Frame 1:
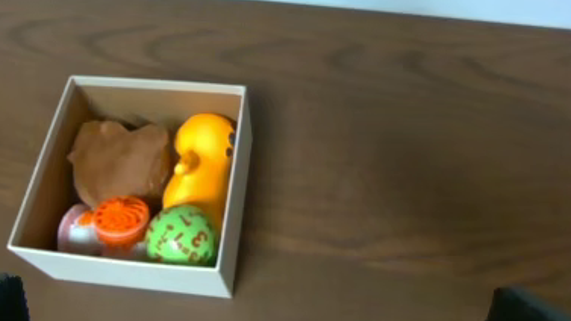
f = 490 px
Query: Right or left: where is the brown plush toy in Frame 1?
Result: Left.
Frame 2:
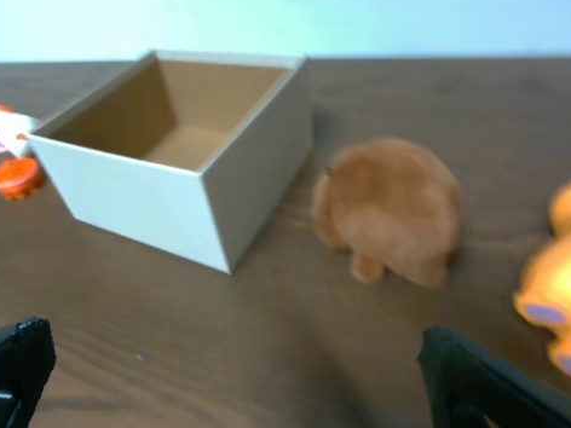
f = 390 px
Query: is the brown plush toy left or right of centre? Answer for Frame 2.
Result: Right.
